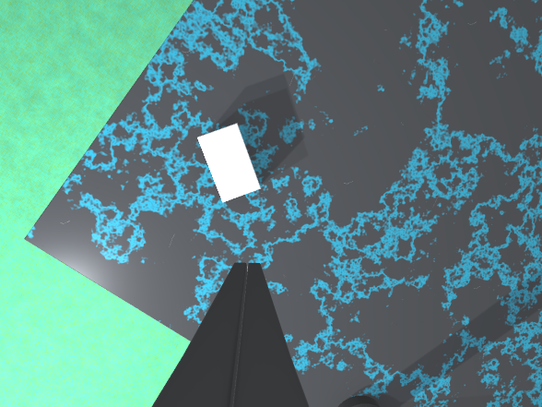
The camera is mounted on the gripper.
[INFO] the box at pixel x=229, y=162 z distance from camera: 370 mm
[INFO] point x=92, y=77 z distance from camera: 1220 mm
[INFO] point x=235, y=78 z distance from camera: 400 mm
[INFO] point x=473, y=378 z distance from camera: 498 mm
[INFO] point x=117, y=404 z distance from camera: 1412 mm
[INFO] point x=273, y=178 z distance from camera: 422 mm
